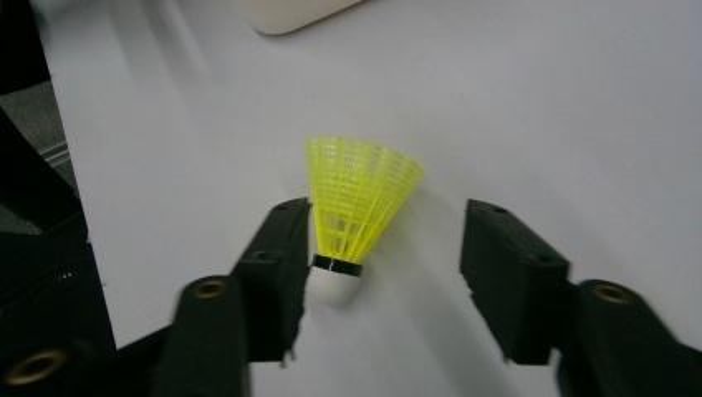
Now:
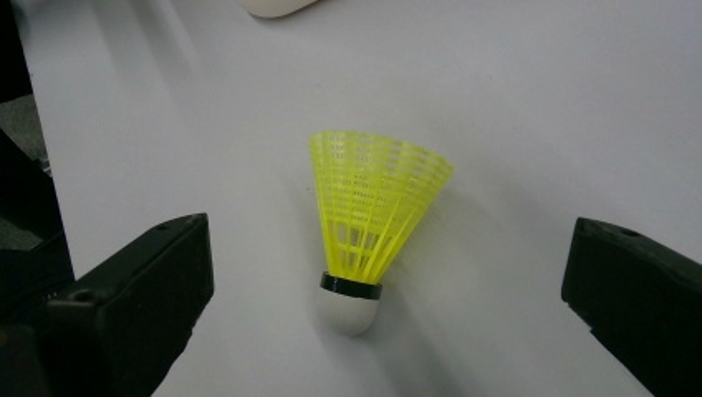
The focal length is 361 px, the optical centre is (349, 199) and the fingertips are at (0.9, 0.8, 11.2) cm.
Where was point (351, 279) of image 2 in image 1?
[337, 258]
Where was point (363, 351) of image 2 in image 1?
[345, 320]
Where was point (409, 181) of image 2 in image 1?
[387, 179]
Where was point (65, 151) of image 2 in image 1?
[86, 146]
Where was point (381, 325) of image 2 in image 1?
[361, 299]
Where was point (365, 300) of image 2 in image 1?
[348, 276]
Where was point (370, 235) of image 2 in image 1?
[353, 223]
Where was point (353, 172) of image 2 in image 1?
[341, 171]
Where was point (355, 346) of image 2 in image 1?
[339, 316]
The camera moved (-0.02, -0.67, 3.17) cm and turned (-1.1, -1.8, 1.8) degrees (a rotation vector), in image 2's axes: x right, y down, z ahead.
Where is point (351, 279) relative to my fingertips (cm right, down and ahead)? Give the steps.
Match in image 1: (337, 258)
Lens distortion: small
Without the rotation = (337, 258) rotated by (1.1, 1.8, -1.8) degrees = (350, 251)
Shift in y = 251 - 279 = -28 px
Pixels from centre = 251 - 199 = 52 px
Depth = (focal length * move down - pixels from centre * move ahead) / shift = (361 * (-0.67) - 52 * 3.17) / (-28) = (-241.87 - 164.84) / (-28) = -406.71 / (-28) = 14.5 cm
Right of the camera = (x - centre x) * depth / focal length = (351 - 349) * 14.5 / 361 = 0.1 cm
Down from the camera = (y - centre y) * depth / focal length = (279 - 199) * 14.5 / 361 = 3.2 cm
Offset = (right, down, depth) - fingertips = (0.1, 3.2, 14.5) - (0.9, 0.8, 11.2) = (-0.8, 2.4, 3.3) cm
If I closed now, would that point be between the fingertips? no
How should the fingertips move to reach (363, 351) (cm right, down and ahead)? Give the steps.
Match in image 1: (345, 320)
Lens distortion: small
Without the rotation = (345, 320) rotated by (1.1, 1.8, -1.8) degrees = (360, 312)
Shift in y = 312 - 351 = -39 px
Pixels from centre = 312 - 199 = 113 px
Depth = (focal length * move down - pixels from centre * move ahead) / shift = (361 * (-0.67) - 113 * 3.17) / (-39) = (-241.87 - 358.21) / (-39) = -600.08 / (-39) = 15.4 cm
Right of the camera = (x - centre x) * depth / focal length = (363 - 349) * 15.4 / 361 = 0.6 cm
Down from the camera = (y - centre y) * depth / focal length = (351 - 199) * 15.4 / 361 = 6.5 cm
Offset = (right, down, depth) - fingertips = (0.6, 6.5, 15.4) - (0.9, 0.8, 11.2) = (-0.3, 5.7, 4.2) cm
If I closed now, would that point be between the fingertips? no
